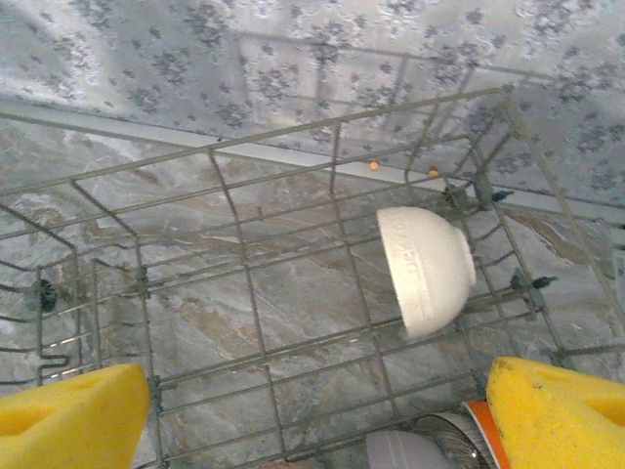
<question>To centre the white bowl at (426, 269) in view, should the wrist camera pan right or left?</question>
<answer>right</answer>
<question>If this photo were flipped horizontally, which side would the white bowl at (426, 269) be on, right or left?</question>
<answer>left</answer>
